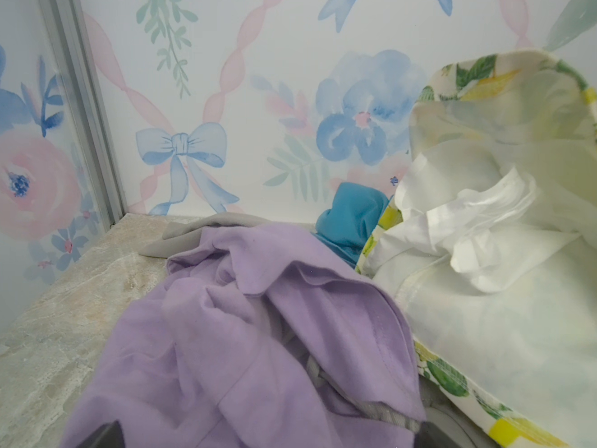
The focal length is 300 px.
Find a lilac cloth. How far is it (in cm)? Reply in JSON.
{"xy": [240, 338], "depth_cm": 16.3}
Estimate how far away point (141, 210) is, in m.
0.525
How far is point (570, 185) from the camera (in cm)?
16.3
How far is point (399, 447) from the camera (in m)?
0.168
